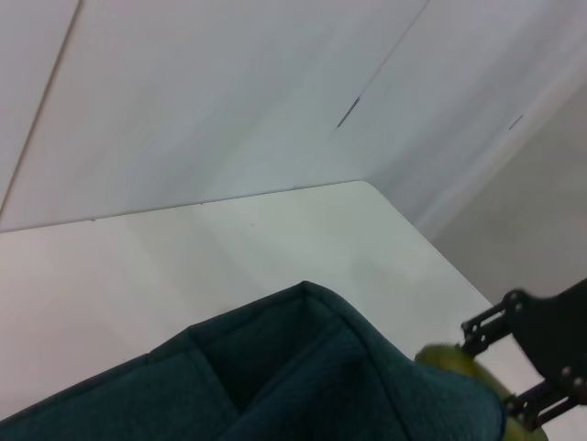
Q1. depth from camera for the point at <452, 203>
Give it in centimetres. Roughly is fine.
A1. Its depth is about 158 cm.

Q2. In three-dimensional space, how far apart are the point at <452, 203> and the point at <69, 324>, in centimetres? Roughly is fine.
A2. Just about 134 cm.

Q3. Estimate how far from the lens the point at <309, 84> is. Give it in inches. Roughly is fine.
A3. It's roughly 22 in from the lens.

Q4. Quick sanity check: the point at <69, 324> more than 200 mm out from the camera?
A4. Yes

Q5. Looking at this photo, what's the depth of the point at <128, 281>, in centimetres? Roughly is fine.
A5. Somewhere near 46 cm.

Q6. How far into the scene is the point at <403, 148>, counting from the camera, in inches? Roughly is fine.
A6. It's 36 in away.

